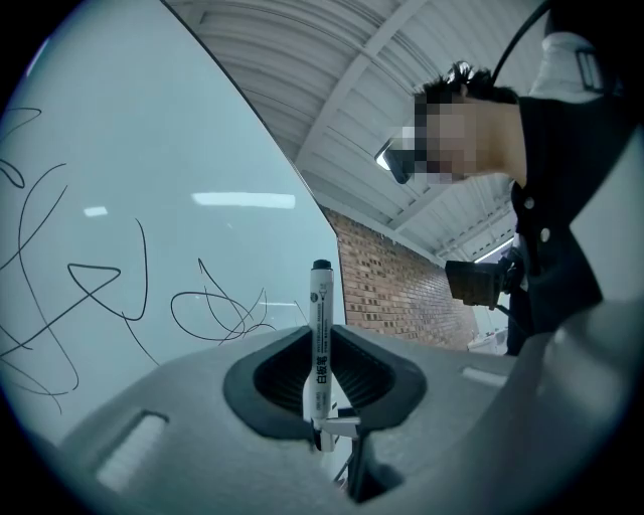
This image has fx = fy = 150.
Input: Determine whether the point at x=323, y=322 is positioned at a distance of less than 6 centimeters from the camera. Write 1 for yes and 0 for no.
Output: 0
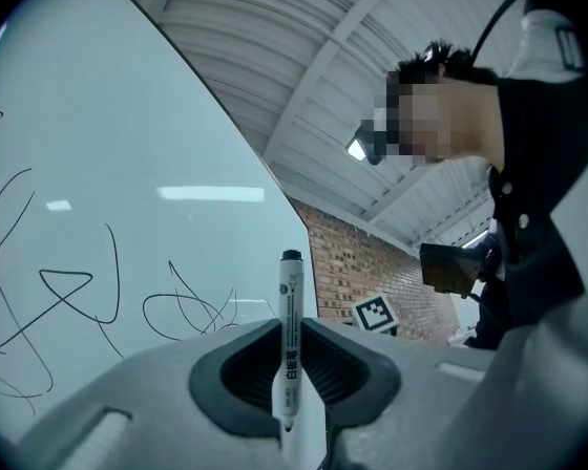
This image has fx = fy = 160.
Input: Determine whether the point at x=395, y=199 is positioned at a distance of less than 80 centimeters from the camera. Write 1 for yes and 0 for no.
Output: 0
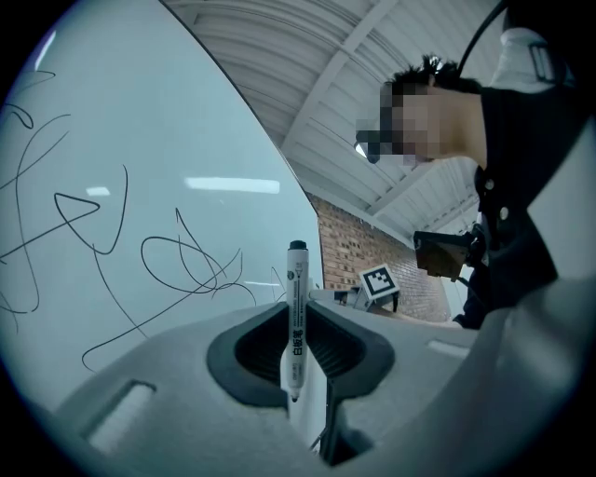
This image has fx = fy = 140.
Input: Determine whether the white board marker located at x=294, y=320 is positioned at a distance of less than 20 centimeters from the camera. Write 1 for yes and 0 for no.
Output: 1
